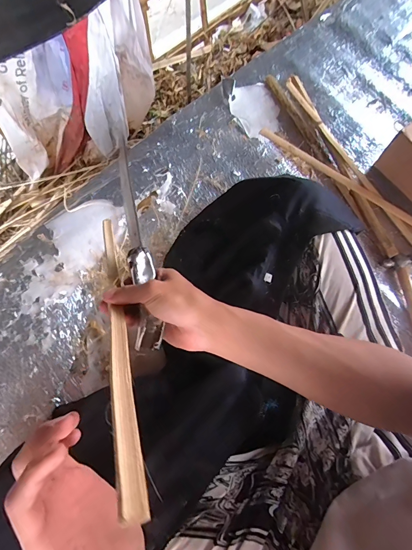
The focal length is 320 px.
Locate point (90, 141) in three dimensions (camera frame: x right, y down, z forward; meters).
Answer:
(-0.447, -0.515, 1.250)

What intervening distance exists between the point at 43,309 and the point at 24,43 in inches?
28.41

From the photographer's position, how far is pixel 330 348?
345 millimetres

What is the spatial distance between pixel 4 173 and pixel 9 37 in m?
0.593

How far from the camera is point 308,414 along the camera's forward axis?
44.1 centimetres

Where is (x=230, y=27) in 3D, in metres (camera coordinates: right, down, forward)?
(0.107, -1.068, 1.399)

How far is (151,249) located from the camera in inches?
26.12

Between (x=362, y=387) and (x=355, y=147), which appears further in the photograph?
(x=355, y=147)

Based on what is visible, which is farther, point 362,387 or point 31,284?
point 31,284

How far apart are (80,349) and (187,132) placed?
20.39 inches

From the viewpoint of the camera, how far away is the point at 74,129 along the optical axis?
115.2 centimetres

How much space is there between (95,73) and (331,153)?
30.17 inches

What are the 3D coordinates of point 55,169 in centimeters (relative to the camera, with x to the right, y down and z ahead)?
(-57.4, -40.2, 124.0)

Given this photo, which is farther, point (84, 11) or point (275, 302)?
point (84, 11)

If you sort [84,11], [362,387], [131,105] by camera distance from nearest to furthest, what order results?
[362,387]
[84,11]
[131,105]

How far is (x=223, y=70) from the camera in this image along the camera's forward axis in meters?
1.334

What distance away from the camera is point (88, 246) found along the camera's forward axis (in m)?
0.647

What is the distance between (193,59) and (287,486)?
155.6 cm

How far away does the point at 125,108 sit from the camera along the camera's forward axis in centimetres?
119.7

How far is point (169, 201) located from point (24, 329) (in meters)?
0.371

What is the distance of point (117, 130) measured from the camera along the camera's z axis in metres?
1.179

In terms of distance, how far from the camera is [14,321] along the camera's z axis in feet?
1.956

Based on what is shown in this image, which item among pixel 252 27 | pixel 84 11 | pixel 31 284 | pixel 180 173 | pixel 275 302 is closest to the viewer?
pixel 275 302
